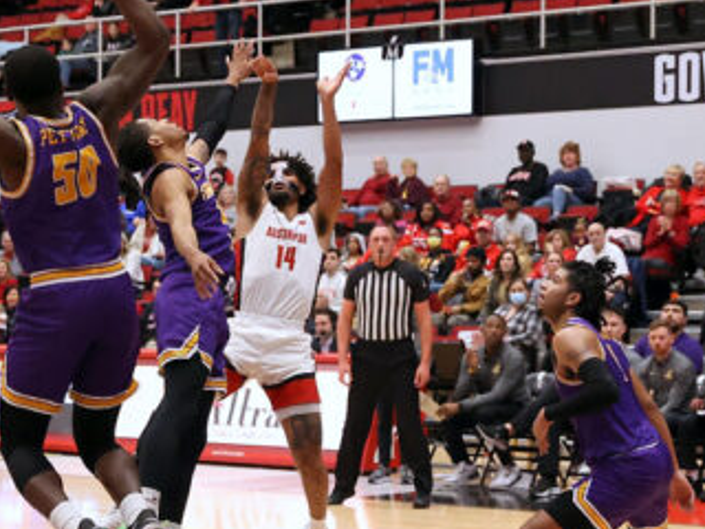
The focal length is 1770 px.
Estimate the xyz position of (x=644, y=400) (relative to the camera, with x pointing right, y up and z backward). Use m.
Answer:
(1.19, -0.55, -7.25)

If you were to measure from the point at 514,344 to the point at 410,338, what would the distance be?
5.35 ft

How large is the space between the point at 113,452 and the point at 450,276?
10.8 meters

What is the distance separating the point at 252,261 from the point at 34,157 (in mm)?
2598

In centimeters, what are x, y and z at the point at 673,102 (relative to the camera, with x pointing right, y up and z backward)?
(333, 168, -1847)

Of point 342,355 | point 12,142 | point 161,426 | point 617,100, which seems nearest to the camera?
point 12,142

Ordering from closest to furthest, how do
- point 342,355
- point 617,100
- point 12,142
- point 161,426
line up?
1. point 12,142
2. point 161,426
3. point 342,355
4. point 617,100

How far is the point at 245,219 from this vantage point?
8112 millimetres

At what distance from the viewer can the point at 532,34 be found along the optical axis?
19.9 metres

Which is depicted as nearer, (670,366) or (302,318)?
(302,318)

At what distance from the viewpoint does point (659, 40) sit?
18.6m

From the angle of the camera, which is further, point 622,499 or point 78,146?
point 622,499

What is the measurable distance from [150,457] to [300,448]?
1.38m

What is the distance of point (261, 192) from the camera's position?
803cm

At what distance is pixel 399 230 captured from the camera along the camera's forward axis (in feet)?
58.2

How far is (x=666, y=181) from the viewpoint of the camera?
54.9ft

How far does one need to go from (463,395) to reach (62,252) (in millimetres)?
9024

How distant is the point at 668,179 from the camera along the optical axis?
16.7m

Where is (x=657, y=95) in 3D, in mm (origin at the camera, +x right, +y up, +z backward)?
(3187, 1760, -18595)

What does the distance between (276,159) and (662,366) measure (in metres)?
5.86

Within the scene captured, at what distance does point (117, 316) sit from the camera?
6.05 m

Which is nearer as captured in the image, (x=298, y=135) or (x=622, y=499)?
(x=622, y=499)

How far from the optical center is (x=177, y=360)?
7.17 m
